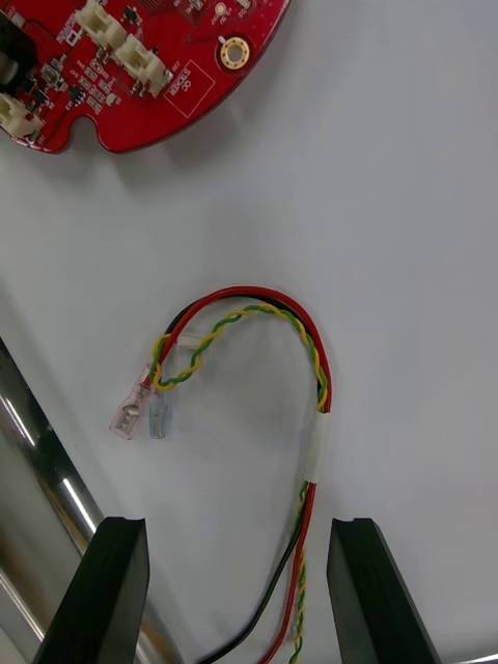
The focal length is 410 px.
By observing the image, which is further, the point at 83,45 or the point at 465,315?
the point at 465,315

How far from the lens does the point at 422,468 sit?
128mm

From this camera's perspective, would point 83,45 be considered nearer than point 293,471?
Yes

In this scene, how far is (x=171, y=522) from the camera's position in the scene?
14.0 cm

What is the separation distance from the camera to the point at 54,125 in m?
0.09

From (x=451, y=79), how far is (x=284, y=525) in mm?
137

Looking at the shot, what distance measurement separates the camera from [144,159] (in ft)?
0.35

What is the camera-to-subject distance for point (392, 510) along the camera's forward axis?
0.438 feet

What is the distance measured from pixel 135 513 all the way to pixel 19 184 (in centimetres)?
10.9

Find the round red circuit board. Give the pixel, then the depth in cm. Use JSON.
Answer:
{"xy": [136, 61], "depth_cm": 8.2}

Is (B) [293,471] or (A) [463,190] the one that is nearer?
(A) [463,190]

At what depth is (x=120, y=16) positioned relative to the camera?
0.09 m

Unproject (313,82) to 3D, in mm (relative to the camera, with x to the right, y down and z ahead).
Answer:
(18, -60, 98)

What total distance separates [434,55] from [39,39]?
0.09m

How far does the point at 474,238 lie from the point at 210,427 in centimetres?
9.2

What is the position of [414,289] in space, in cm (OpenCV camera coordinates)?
(4.8, -1.1, 11.2)

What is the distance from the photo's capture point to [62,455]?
0.13 meters

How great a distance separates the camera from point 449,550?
0.450ft
